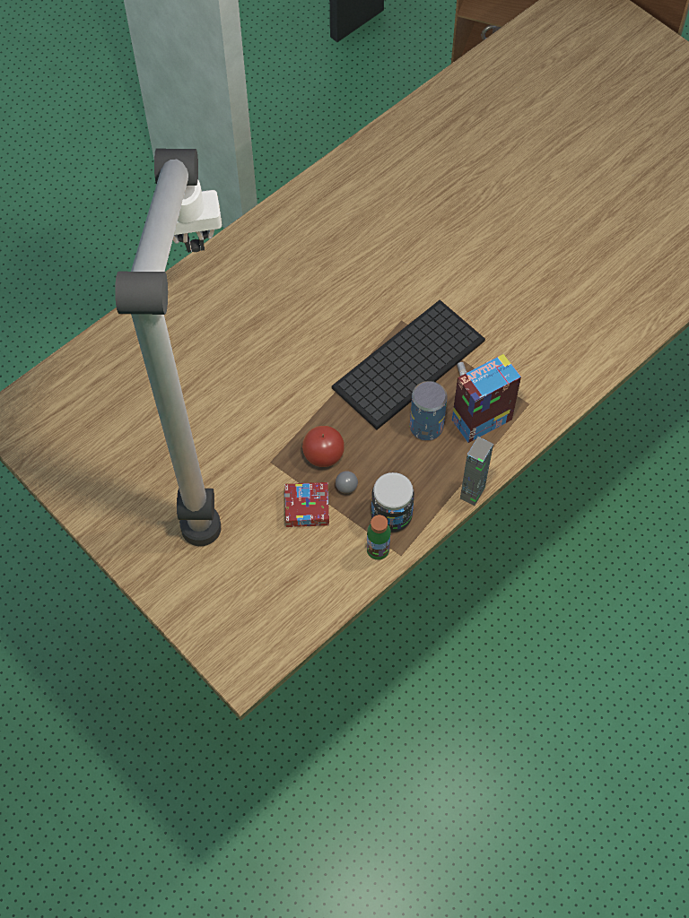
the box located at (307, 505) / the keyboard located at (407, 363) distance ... 0.37 m.
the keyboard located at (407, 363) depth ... 2.72 m.
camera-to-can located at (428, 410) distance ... 2.55 m.
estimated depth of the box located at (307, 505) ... 2.56 m.
